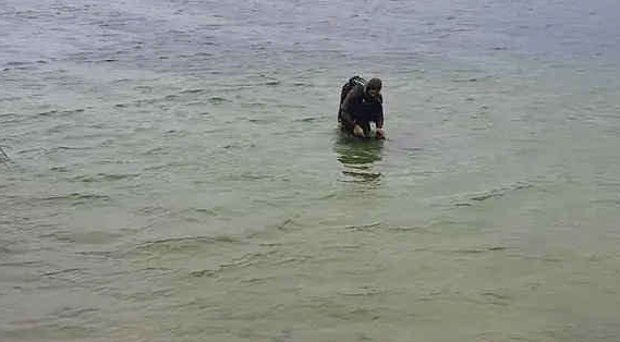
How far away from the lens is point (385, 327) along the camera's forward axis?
707cm

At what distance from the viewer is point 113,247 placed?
8585 mm

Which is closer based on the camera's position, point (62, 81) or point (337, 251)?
point (337, 251)

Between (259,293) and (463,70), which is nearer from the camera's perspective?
(259,293)

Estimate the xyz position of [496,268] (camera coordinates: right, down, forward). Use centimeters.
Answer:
(168, 88, 848)

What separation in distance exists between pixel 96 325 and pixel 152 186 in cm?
395

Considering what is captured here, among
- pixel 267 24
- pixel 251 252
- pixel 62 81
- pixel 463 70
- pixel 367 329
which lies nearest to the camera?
pixel 367 329

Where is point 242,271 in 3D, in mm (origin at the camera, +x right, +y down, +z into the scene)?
(-591, 879, 8160)

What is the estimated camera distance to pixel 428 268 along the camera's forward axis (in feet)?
27.7

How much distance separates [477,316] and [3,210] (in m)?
4.98

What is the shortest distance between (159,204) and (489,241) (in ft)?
11.5

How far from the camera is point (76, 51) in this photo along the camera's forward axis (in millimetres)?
21975

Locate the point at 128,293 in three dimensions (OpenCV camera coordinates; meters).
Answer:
(-1.47, 0.99, 7.53)

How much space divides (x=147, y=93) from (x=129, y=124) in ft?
9.62

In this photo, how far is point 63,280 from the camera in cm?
772

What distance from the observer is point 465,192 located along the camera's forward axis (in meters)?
11.0

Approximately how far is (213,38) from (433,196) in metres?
15.9

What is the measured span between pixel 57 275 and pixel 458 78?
44.5ft

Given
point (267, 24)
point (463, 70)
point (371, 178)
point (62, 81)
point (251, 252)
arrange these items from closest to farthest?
point (251, 252), point (371, 178), point (62, 81), point (463, 70), point (267, 24)

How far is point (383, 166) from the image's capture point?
12.1 metres

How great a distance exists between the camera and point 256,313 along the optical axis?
7261 millimetres

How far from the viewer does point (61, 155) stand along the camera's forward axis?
1199 centimetres

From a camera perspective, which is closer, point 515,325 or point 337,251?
point 515,325
